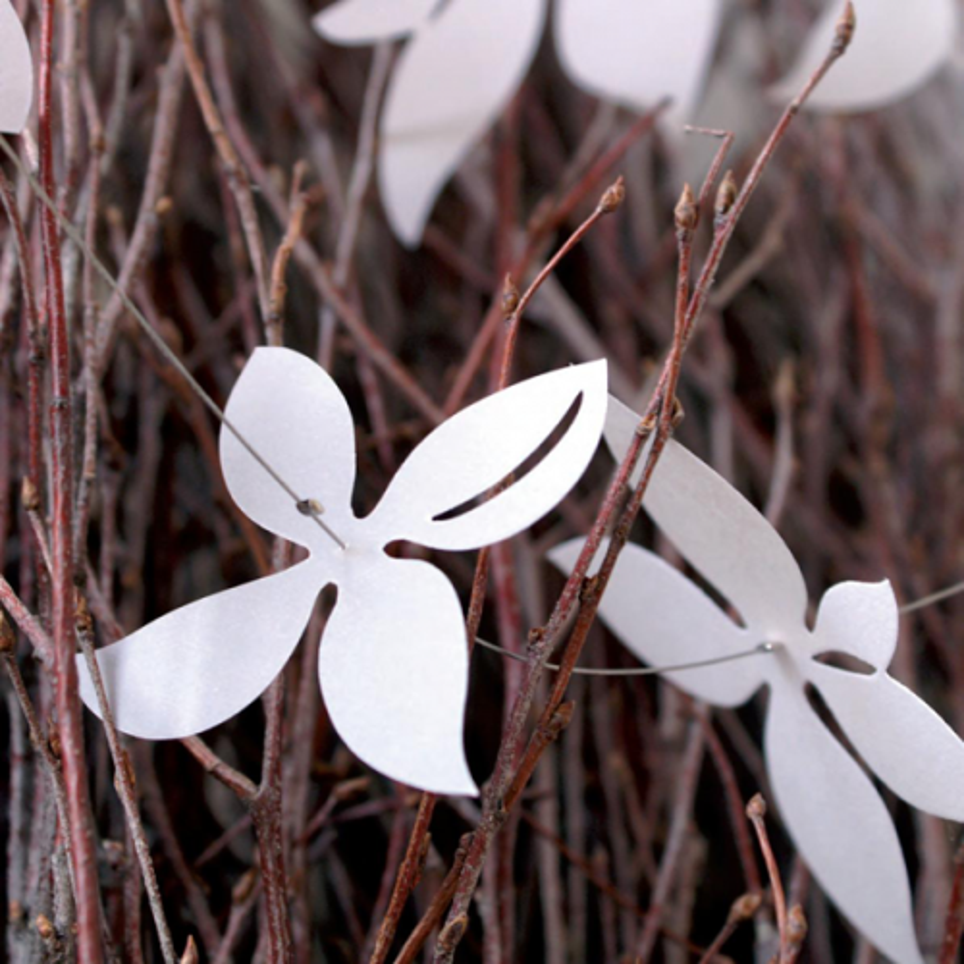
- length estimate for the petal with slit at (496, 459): 1.5 inches.
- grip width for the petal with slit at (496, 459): 0.7 inches.
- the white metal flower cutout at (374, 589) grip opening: 2.5 inches.
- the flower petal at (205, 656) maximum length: 1.5 inches.
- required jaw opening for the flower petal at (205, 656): 0.7 inches.
